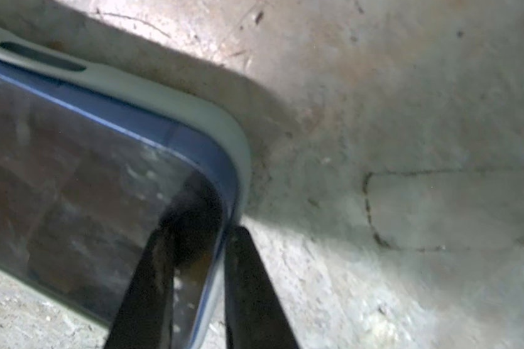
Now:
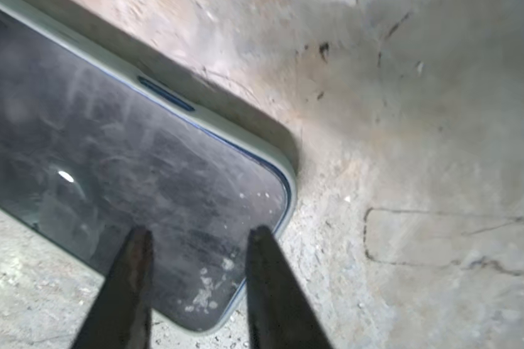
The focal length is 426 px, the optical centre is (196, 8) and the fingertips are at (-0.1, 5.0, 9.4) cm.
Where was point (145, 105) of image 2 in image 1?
[3, 91]
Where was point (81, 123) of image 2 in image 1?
out of view
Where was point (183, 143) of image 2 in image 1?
[63, 133]
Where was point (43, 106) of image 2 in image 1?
out of view
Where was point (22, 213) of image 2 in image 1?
out of view
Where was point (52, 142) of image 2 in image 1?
out of view
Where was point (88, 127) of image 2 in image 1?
out of view
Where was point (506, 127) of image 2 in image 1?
out of view
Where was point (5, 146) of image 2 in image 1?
out of view
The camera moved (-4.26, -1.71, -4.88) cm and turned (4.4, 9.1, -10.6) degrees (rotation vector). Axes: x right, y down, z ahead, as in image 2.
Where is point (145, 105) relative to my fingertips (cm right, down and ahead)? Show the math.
Same point in image 1: (3, 91)
Lens distortion: small
Corrected for the turn = (3, 91) rotated by (-4.4, -9.1, 10.6) degrees = (-106, 87)
Shift in x = -106 - 145 = -251 px
Pixels from centre = -106 - 196 = -302 px
Depth = (focal length * move right - pixels from centre * move ahead) / shift = (426 * (-4.26) - (-302) * (-4.88)) / (-251) = (-1814.76 - 1473.76) / (-251) = -3288.52 / (-251) = 13.1 cm
Right of the camera ≈ -1.6 cm
Down from the camera ≈ 2.8 cm
Offset = (right, down, depth) - fingertips = (-1.6, 2.8, 13.1) - (-0.1, 5.0, 9.4) = (-1.5, -2.2, 3.7) cm
If I closed now, would that point be between the fingertips? no
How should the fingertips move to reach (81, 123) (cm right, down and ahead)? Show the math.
Same point in image 1: out of view, so can't triangulate
Depth by eye ≈ 14.9 cm
Right of the camera ≈ -4.0 cm
Down from the camera ≈ 3.8 cm
Offset = (right, down, depth) - fingertips = (-4.0, 3.8, 14.9) - (-0.1, 5.0, 9.4) = (-3.9, -1.2, 5.5) cm
If I closed now, would that point be between the fingertips? no
